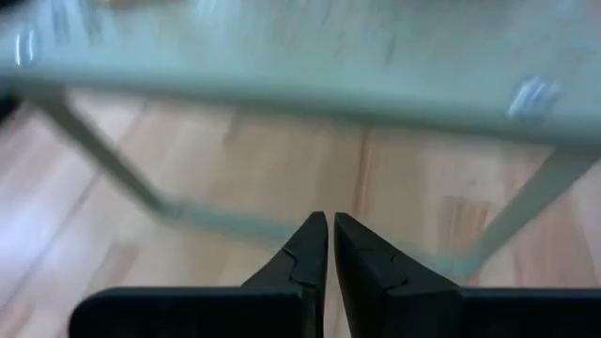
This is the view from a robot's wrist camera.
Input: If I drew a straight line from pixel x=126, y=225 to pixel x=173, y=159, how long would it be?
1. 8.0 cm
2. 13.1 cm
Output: 1
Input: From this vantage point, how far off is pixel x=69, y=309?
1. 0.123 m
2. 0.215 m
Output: 2
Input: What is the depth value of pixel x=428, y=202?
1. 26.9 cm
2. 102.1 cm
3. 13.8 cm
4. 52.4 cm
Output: 1
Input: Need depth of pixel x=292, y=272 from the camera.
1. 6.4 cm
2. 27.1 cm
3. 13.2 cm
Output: 1
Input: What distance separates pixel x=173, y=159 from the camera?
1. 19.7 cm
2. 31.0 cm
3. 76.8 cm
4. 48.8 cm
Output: 2
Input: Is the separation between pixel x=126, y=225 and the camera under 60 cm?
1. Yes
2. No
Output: 1
